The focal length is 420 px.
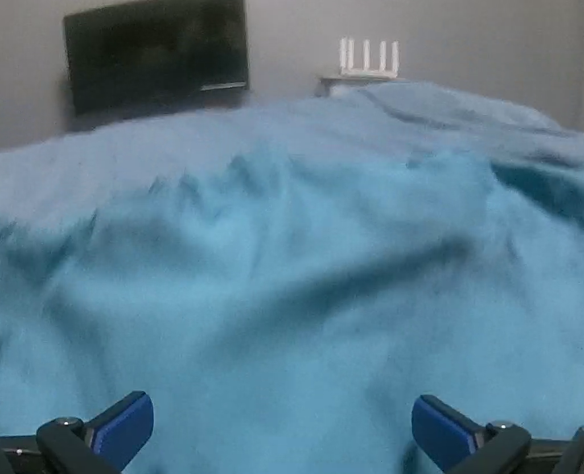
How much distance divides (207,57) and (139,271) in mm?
1835

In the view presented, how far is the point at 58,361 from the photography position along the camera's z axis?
0.741 feet

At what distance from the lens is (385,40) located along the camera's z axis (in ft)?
6.648

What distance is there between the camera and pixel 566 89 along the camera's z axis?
2275mm

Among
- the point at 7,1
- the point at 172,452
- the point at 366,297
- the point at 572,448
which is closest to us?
the point at 572,448

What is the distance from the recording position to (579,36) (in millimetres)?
2130

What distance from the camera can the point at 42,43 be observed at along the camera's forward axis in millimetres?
1707

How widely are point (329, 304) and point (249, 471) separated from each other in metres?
0.103

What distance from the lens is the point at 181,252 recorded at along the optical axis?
0.246 metres

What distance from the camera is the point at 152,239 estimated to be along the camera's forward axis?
0.248 meters

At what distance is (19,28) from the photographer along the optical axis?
5.373ft

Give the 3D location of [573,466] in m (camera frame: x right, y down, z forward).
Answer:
(0.059, 0.044, 0.063)

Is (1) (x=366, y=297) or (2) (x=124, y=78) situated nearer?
(1) (x=366, y=297)

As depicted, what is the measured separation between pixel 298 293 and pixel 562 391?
17.4cm

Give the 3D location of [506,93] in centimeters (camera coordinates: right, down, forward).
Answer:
(129.1, -90.0, 223.2)

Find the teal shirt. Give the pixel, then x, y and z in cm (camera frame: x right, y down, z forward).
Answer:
(269, 304), at (-1.2, 3.7, 22.8)

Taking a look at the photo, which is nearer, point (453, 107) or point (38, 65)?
point (453, 107)

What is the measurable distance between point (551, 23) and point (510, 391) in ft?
9.279
